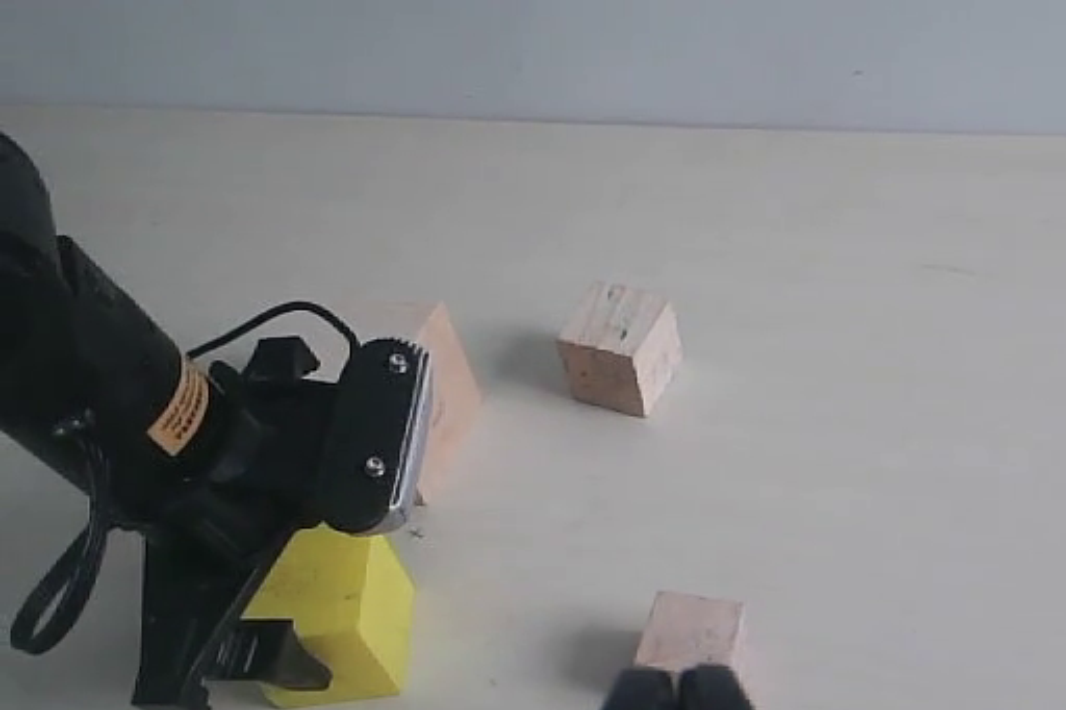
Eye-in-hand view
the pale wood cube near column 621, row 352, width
In reality, the pale wood cube near column 621, row 352 is 71 mm wide.
